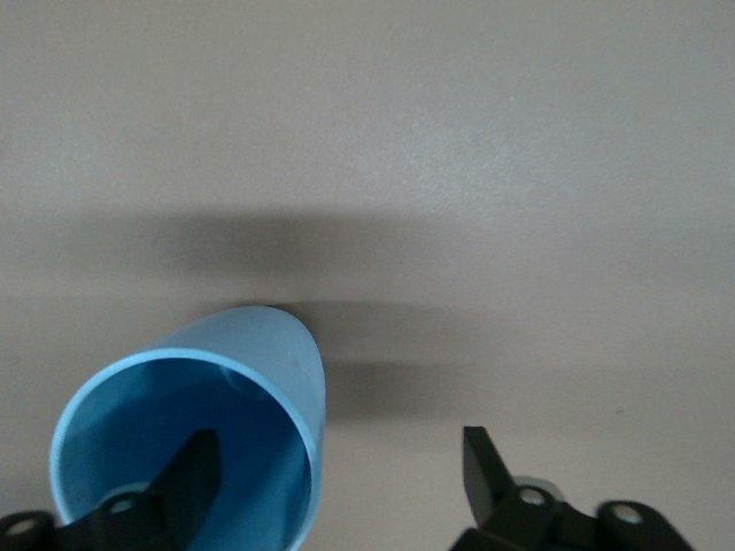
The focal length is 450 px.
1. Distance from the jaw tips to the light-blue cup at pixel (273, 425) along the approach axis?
4.8 cm in the pointing direction.
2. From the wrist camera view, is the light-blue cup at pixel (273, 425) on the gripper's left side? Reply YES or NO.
YES
